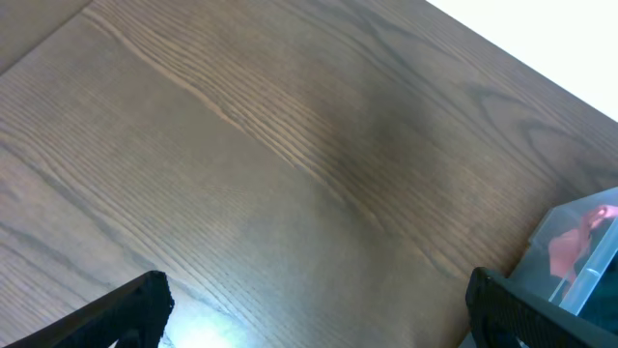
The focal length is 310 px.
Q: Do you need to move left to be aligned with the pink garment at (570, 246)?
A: No
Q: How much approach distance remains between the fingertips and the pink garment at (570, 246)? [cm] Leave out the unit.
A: 18.3
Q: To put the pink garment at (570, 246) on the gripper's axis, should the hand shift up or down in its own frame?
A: down
